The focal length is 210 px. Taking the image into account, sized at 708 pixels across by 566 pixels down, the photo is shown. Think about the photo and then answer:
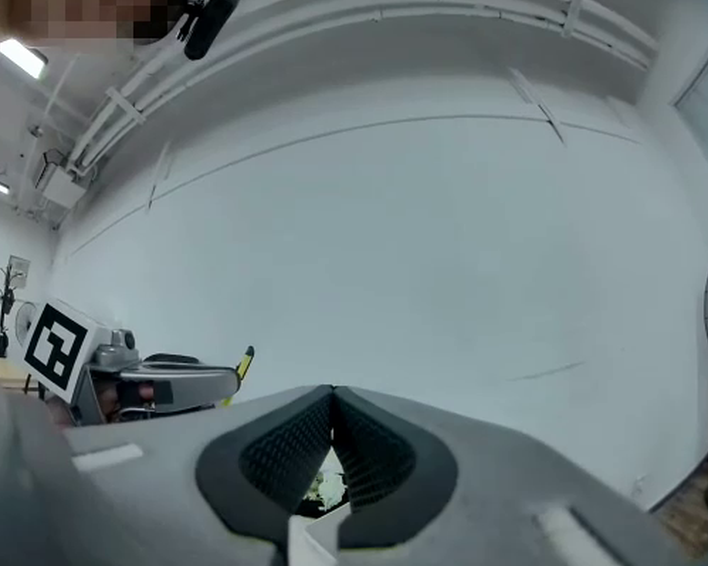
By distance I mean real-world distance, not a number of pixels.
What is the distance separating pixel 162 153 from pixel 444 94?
200.8 cm

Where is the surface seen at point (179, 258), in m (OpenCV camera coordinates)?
(-0.895, -0.125, 0.900)

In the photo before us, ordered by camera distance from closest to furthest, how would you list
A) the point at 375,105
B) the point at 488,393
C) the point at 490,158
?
the point at 488,393, the point at 490,158, the point at 375,105

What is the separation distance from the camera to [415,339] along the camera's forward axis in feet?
2.114

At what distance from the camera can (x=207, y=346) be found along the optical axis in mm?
769

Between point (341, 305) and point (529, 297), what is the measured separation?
630mm

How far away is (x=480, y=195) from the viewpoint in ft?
2.293

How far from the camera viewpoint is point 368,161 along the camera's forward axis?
2.658ft

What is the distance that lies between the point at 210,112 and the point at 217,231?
1.250m

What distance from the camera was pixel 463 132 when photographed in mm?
765

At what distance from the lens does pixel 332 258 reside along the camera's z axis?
747 mm

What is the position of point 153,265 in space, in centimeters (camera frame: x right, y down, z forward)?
(-114.6, -9.8, 93.8)

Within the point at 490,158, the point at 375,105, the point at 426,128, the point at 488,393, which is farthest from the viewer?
the point at 375,105

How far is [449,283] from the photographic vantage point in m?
0.661

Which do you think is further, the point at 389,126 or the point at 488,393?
the point at 389,126

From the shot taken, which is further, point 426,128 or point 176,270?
point 176,270

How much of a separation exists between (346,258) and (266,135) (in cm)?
87.9

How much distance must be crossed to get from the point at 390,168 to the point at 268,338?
802 mm

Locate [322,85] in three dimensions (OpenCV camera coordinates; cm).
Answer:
(-16.6, -118.5, 100.3)

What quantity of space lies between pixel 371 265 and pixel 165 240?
117.6 cm

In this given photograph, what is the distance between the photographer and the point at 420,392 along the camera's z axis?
0.607 m

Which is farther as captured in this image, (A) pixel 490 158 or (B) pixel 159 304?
(B) pixel 159 304

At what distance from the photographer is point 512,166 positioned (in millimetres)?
695
